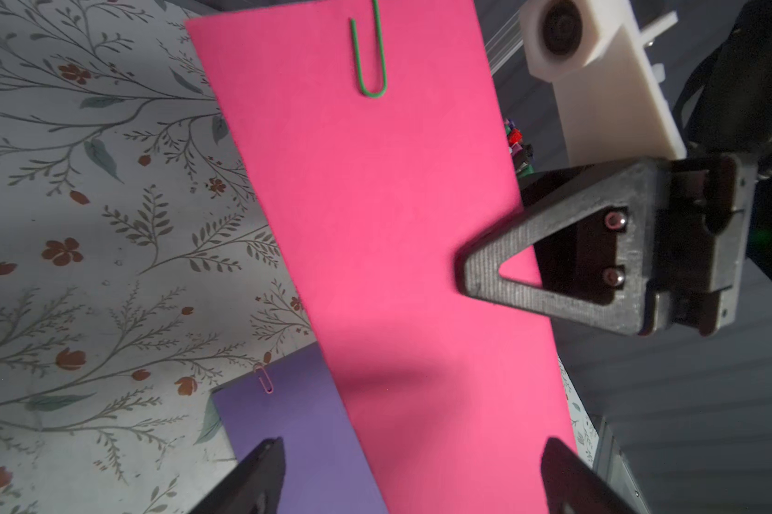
**From the wrist camera, does the green paperclip @ [369, 58] show up left or right of the gripper?**
Left.

**For this image, determine the depth of the green paperclip @ [369, 58]. Use centimeters.**
9.4 cm.

